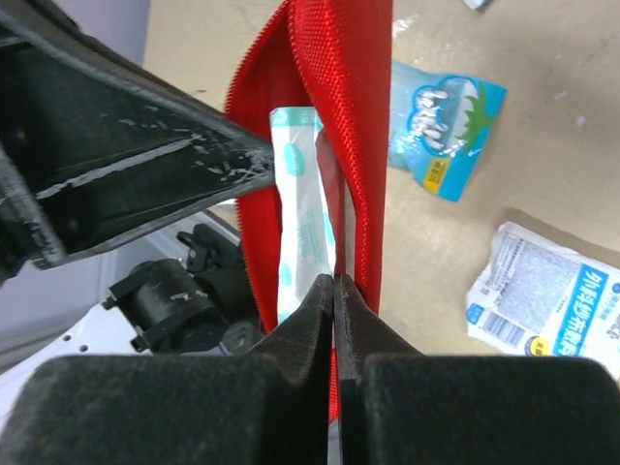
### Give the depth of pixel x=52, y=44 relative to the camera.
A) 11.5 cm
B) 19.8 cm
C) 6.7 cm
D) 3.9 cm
A) 11.5 cm

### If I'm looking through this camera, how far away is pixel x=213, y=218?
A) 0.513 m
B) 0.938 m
A) 0.513 m

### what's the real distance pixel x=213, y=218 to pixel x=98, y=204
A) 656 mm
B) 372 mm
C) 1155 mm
B) 372 mm

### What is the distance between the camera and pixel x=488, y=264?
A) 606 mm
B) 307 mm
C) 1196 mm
B) 307 mm

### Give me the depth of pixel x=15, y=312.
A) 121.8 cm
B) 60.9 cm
B) 60.9 cm

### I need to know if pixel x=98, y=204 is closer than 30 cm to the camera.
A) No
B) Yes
B) Yes

